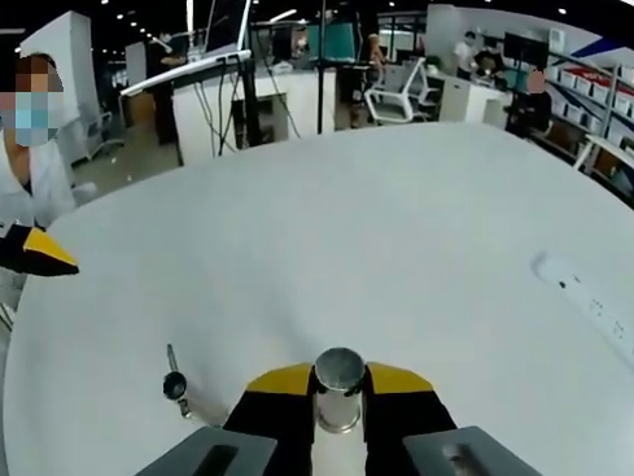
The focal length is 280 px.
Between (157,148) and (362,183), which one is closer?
(362,183)

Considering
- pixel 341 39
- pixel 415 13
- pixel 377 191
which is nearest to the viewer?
pixel 377 191

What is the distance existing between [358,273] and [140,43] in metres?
4.583

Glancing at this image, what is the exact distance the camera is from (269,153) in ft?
1.450

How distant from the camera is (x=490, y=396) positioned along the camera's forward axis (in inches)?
5.25

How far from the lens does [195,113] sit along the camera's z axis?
160.0 cm

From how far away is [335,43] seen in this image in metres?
1.352

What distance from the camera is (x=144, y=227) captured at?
28.5 cm

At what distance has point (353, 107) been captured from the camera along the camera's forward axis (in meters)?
2.216

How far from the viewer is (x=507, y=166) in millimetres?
440

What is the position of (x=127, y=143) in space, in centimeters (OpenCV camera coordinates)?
(-273.2, -136.6, 310.5)

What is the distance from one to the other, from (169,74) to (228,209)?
0.321 meters

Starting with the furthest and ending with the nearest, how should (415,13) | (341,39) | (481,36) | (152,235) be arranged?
(415,13), (481,36), (341,39), (152,235)

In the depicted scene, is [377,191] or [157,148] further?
[157,148]

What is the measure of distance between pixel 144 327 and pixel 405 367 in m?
0.197

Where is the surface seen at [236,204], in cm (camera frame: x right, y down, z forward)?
(-9.6, -4.0, 31.7)

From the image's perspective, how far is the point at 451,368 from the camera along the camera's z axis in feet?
0.506

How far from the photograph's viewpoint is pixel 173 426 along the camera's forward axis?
0.405 feet

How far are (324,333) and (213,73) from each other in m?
0.564

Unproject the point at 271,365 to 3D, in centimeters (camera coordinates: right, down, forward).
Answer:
(-3.0, 8.2, 16.3)

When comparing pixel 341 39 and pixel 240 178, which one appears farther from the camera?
pixel 341 39

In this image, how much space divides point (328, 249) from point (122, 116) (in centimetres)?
461.7

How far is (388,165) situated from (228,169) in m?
0.244
